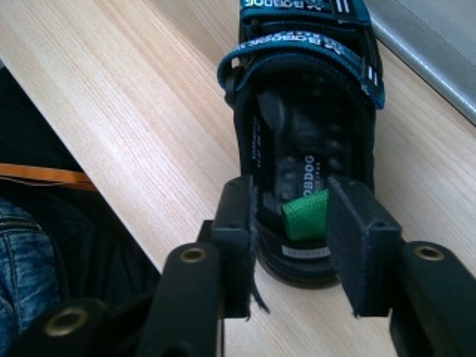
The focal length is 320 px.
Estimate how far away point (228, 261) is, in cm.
7.5
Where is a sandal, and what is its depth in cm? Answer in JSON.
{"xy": [301, 84], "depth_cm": 19.5}
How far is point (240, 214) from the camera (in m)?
0.080
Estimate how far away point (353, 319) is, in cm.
19.1
